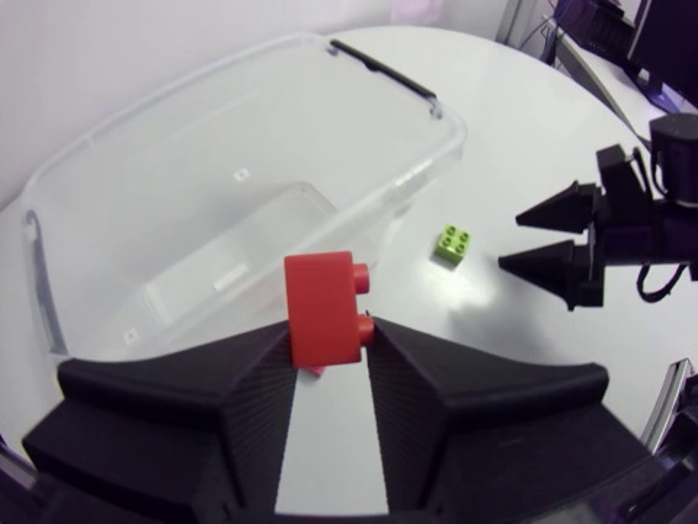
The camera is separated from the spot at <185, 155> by 10.0 inches.
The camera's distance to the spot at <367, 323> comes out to 4.1 inches.
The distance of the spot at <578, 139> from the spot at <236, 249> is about 24.4 inches.
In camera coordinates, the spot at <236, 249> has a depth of 13.3 inches.
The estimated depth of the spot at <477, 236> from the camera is 14.4 inches.
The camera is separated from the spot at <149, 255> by 11.9 inches.
